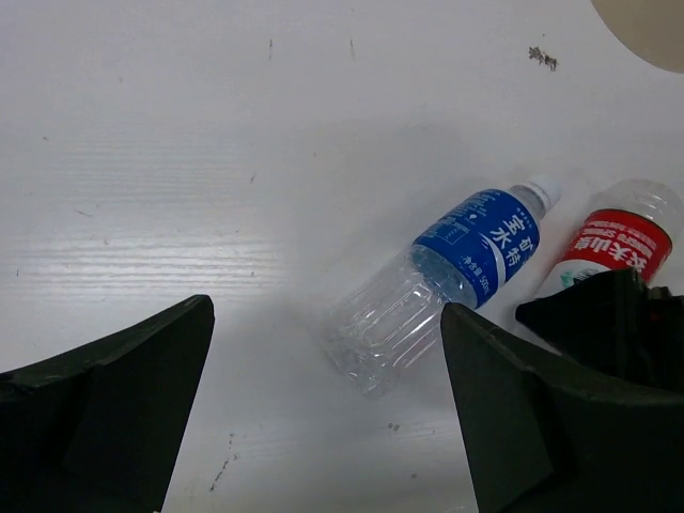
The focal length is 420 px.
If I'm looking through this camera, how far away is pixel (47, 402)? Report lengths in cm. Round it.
7 cm
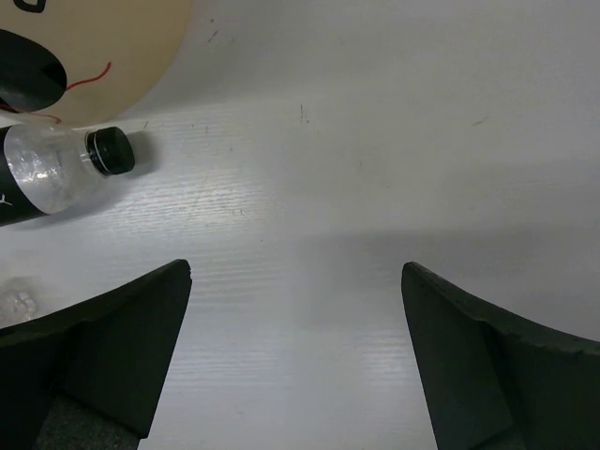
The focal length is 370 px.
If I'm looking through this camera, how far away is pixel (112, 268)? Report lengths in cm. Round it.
28 cm
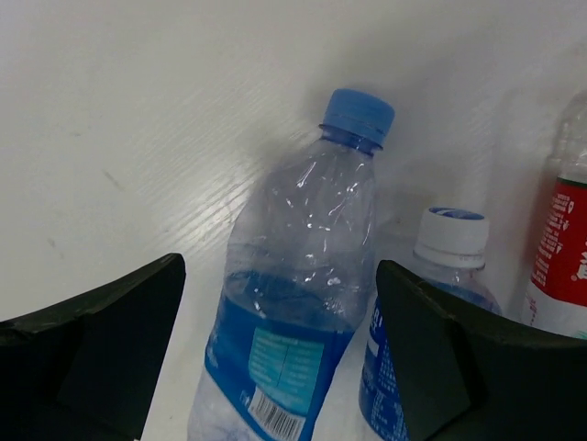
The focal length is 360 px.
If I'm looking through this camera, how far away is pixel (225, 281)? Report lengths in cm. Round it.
18 cm
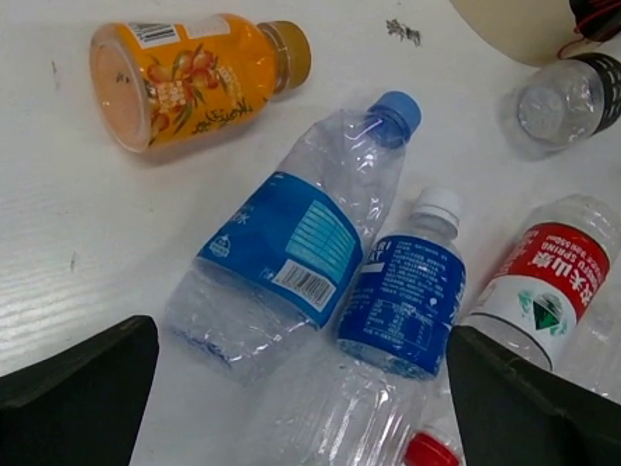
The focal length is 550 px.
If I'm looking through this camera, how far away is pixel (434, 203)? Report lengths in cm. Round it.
34 cm
